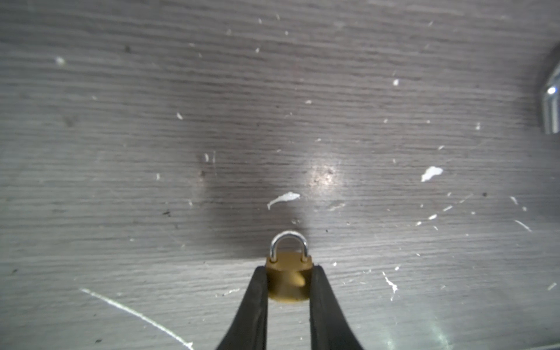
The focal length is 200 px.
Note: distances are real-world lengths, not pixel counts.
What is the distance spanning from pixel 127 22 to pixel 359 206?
0.113 m

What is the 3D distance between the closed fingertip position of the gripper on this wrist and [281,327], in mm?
64

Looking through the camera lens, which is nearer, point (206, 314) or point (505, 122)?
point (505, 122)

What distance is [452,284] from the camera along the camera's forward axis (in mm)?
141

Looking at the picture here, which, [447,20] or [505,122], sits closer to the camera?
[447,20]

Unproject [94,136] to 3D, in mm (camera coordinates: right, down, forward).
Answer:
(-70, -10, 71)

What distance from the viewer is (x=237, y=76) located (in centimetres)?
7.0

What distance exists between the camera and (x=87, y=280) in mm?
96

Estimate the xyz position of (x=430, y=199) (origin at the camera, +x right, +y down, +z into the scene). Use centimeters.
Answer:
(7.7, 1.7, 10.6)

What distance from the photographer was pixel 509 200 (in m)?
0.115

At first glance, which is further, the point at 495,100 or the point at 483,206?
the point at 483,206

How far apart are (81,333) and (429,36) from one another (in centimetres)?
21.7

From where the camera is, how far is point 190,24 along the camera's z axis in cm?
6.2

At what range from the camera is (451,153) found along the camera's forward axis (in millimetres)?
96

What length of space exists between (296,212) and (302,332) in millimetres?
98

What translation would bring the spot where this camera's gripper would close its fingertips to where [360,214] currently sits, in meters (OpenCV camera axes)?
(0.039, -0.028, 0.009)

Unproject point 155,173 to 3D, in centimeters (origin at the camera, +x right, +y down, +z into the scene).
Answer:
(-5.4, 0.2, 7.9)

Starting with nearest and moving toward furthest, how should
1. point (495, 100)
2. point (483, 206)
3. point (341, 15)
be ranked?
point (341, 15)
point (495, 100)
point (483, 206)

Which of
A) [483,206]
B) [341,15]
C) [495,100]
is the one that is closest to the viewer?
[341,15]

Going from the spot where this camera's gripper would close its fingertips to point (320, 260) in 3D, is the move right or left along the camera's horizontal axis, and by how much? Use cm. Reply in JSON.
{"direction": "right", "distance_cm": 2.0}

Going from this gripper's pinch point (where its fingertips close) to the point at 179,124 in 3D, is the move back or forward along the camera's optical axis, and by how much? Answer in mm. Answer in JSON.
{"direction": "back", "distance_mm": 21}

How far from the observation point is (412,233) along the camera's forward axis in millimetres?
114

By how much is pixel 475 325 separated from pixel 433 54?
223mm

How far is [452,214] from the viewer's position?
113 millimetres

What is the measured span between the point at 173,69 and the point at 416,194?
12.1 centimetres

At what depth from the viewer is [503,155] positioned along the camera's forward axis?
10.1 cm

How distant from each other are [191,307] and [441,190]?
0.500 feet
